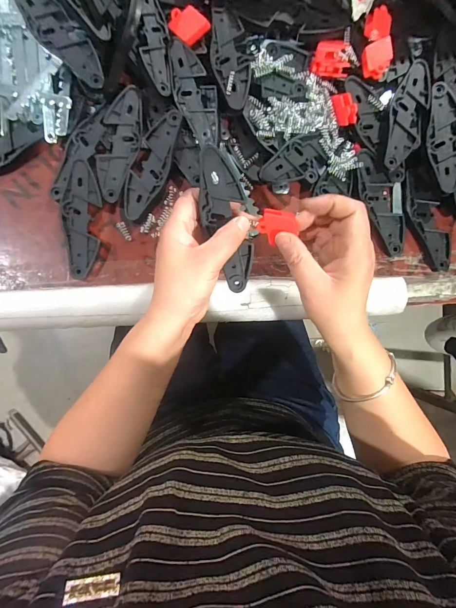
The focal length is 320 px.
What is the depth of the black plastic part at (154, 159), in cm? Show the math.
Opposite edges: (177, 110), (129, 222)
Real size ≈ 13.5 cm
Size in pixels = √((177 - 129)² + (222 - 110)²) = 122 px
Distance from the camera = focal length × real size / size in pixels = 320 × 13.5 / 122 = 35.4 cm
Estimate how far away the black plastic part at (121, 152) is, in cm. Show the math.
Opposite edges: (132, 85), (107, 202)
Real size ≈ 13.1 cm
Size in pixels = √((132 - 107)² + (202 - 85)²) = 120 px
Distance from the camera = focal length × real size / size in pixels = 320 × 13.1 / 120 = 34.9 cm
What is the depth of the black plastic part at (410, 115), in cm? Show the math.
Opposite edges: (419, 58), (393, 172)
Real size ≈ 13.2 cm
Size in pixels = √((419 - 393)² + (172 - 58)²) = 117 px
Distance from the camera = focal length × real size / size in pixels = 320 × 13.2 / 117 = 36.1 cm
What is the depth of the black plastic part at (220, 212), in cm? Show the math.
Opposite edges: (218, 147), (232, 291)
Real size ≈ 12.9 cm
Size in pixels = √((232 - 218)² + (291 - 147)²) = 145 px
Distance from the camera = focal length × real size / size in pixels = 320 × 12.9 / 145 = 28.5 cm
